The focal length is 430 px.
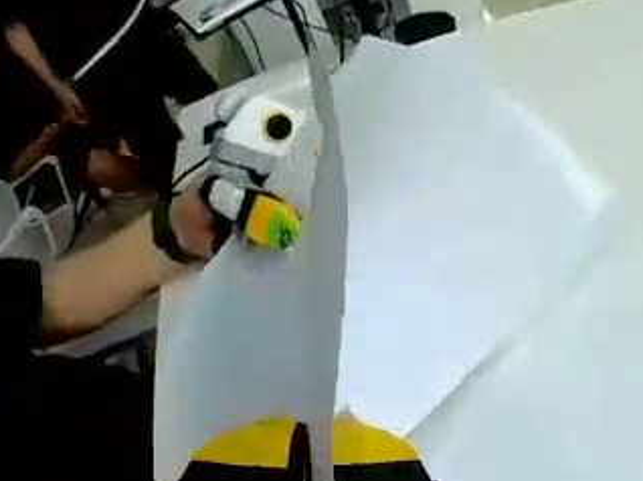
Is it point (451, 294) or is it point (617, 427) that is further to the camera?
point (451, 294)

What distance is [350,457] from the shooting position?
8.8 centimetres

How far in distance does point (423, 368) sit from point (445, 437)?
5.1 cm

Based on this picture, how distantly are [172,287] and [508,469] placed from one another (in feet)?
1.114

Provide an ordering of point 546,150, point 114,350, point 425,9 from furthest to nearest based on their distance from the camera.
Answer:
point 425,9 > point 114,350 > point 546,150

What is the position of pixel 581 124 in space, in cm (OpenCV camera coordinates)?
(26.2, -11.3, 35.8)

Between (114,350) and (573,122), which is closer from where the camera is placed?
(573,122)

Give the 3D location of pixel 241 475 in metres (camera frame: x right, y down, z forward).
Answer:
(-0.017, 0.052, 0.082)

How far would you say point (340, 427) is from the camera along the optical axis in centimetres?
10.3

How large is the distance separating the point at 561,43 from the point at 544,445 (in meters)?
0.488

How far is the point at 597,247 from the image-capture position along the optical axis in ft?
0.913

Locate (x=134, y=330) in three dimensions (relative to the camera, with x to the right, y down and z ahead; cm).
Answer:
(-23.7, 11.7, 49.8)

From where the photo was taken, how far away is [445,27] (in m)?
1.576

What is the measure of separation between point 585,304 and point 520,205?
106 mm

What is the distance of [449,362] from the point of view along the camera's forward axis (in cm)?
27.0

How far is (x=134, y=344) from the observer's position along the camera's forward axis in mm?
496

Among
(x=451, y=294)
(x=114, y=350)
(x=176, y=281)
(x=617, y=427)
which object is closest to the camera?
(x=617, y=427)

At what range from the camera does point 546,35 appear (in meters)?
0.476

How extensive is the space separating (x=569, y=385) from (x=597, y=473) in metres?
0.064

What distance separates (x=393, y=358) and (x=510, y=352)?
0.268 ft

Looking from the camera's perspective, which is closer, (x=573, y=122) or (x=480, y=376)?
(x=480, y=376)

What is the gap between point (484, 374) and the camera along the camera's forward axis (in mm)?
256

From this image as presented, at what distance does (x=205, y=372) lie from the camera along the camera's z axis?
330 mm
